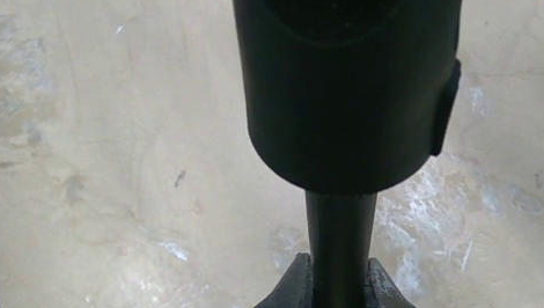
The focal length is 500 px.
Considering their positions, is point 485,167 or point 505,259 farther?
point 485,167

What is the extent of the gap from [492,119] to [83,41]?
1.058 feet

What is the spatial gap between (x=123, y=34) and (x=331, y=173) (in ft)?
1.252

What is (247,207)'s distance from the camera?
1.106 ft

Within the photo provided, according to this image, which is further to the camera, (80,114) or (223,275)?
(80,114)

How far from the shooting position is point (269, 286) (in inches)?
12.25

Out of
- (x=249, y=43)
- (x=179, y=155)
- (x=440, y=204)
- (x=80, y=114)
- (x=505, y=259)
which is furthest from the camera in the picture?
(x=80, y=114)

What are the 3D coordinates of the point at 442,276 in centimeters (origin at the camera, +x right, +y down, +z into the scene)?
(10.2, 7.3, 28.7)

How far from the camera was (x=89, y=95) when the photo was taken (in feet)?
1.335

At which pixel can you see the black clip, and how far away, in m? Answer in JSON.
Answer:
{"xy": [346, 34], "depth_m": 0.064}

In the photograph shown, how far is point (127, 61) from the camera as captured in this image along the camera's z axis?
1.353ft

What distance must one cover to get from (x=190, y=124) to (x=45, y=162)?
0.358 ft

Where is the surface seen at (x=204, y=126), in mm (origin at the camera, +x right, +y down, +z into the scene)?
(-47, -19, 372)

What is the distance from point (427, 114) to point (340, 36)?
0.063 feet

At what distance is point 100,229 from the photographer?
0.357 metres

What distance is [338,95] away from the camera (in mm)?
69

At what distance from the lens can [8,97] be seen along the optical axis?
42.4 centimetres

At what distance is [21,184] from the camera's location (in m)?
0.387
